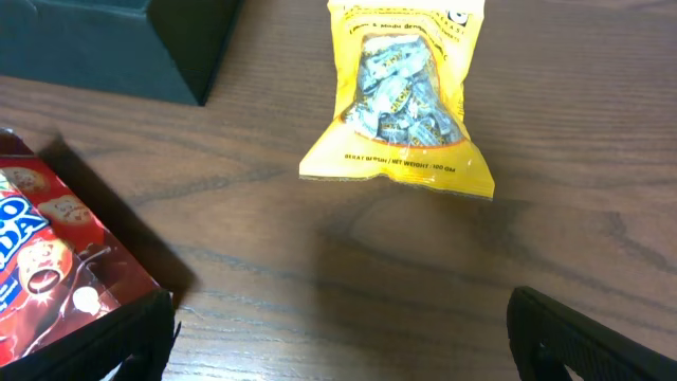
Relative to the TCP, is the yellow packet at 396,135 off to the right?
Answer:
yes
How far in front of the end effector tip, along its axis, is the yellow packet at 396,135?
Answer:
12 centimetres
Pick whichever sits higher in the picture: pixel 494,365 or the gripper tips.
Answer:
the gripper tips
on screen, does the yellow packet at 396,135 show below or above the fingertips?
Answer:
above
